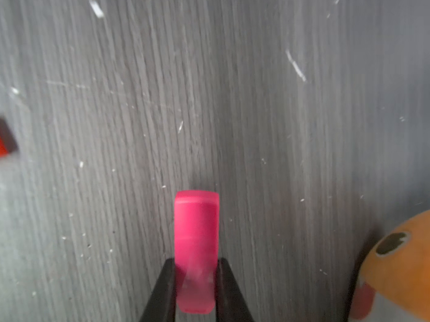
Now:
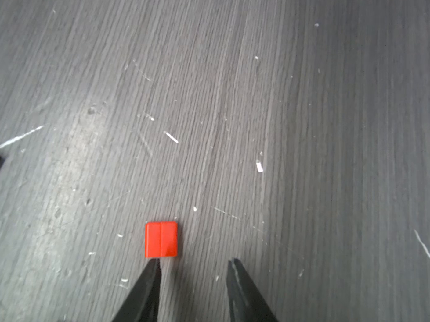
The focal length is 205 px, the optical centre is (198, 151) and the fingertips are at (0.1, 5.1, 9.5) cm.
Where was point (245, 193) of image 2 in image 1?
[86, 50]
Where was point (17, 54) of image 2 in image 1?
out of view
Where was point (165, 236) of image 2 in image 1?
out of view
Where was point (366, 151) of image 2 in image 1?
out of view
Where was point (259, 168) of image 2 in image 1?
[97, 11]
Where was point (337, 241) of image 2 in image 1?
[213, 82]
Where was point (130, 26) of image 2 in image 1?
out of view
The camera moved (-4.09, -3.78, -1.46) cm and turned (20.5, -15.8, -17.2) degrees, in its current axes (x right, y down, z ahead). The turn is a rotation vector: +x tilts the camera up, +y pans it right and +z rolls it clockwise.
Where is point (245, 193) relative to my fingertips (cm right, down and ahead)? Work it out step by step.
Match in image 1: (86, 50)
Lens distortion: small, but non-square pixels can throw off triangulation
Depth by eye ≈ 12.4 cm
Right of the camera ≈ 2.9 cm
Down from the camera ≈ 2.4 cm
Offset = (right, down, depth) - fingertips = (2.9, 2.4, 12.4) - (0.1, 5.1, 9.5) = (2.8, -2.7, 2.9) cm
Between the fingers? no
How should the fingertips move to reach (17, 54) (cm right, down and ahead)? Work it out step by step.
Match in image 1: out of view, so can't triangulate
Depth by eye ≈ 12.7 cm
Right of the camera ≈ -11.2 cm
Down from the camera ≈ -5.6 cm
Offset = (right, down, depth) - fingertips = (-11.2, -5.6, 12.7) - (0.1, 5.1, 9.5) = (-11.3, -10.7, 3.2) cm
Between the fingers? no
